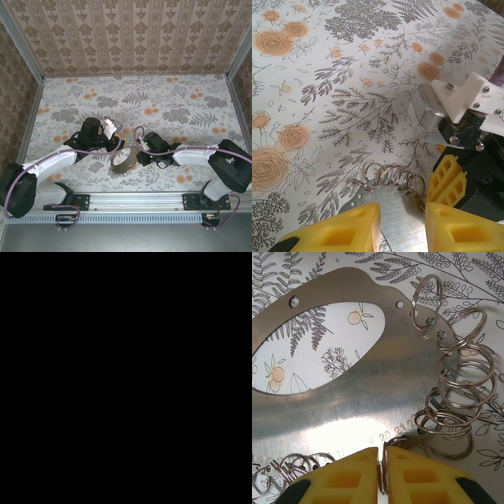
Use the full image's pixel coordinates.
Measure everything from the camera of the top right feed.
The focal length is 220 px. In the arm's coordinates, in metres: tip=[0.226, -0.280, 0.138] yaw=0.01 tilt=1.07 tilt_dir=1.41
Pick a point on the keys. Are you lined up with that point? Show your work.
Keys: at (395, 177)
Going straight down, the gripper lands at: (362, 245)
Error right in the image ≈ 0.030 m
Error up in the image ≈ 0.068 m
Image right, in the arm's axes = (cos(yaw), sin(yaw)) = (cos(0.01), sin(0.01)) = (1.000, 0.010)
Image up, in the arm's axes = (-sin(yaw), cos(yaw)) = (-0.010, 1.000)
Move = error right · image right + error up · image up = 0.030 · (1.000, 0.010) + 0.068 · (-0.010, 1.000) = (0.029, 0.068) m
Target = tip + move = (0.226, -0.280) + (0.029, 0.068) = (0.255, -0.212) m
Distance to move = √(0.029² + 0.068²) = 0.074 m
Lined up (within 0.02 m)? 0.074 ≥ 0.02, so no
